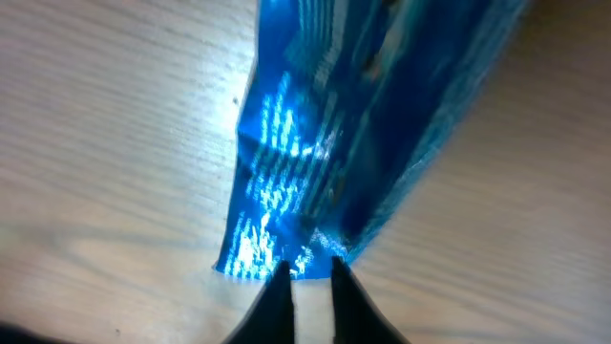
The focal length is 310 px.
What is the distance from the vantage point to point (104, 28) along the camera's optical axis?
0.304 ft

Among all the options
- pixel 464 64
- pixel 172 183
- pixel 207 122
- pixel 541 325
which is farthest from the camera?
pixel 541 325

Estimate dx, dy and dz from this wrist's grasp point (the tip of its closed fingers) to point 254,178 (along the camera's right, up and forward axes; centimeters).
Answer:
(-1.7, 3.2, 1.8)

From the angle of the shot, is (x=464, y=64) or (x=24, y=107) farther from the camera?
(x=24, y=107)

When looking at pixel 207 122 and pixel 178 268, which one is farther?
pixel 178 268

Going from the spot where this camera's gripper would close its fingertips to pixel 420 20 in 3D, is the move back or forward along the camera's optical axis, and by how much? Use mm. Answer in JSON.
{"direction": "back", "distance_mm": 19}

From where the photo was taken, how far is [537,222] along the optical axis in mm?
116

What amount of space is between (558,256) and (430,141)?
0.274 ft

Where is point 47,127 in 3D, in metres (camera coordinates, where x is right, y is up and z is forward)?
(-0.100, 0.017, 0.120)

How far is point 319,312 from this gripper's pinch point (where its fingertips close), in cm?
9.5

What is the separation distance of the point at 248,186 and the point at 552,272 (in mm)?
135

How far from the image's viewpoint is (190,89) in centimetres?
10.2

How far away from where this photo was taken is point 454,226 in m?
0.123

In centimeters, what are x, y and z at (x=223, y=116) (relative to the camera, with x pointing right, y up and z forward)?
(-2.7, 1.9, 10.6)

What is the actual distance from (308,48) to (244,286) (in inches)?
5.31

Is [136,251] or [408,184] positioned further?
[136,251]

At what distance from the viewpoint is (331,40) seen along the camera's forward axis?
0.267 feet

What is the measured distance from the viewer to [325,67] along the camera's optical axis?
8.6 cm

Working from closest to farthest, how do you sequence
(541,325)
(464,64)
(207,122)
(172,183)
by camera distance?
(464,64) < (207,122) < (172,183) < (541,325)

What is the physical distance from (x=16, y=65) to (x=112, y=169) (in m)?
0.047

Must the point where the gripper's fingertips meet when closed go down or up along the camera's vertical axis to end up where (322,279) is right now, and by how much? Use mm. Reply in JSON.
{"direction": "down", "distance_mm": 21}

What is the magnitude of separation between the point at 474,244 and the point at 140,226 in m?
0.153

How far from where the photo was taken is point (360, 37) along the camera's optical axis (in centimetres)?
8.0

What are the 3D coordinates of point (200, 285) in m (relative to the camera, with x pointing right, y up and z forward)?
(-0.058, -0.066, 0.177)

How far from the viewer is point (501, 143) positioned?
99 millimetres

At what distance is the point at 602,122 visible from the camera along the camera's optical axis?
0.091 metres

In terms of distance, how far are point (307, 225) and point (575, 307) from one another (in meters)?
0.135
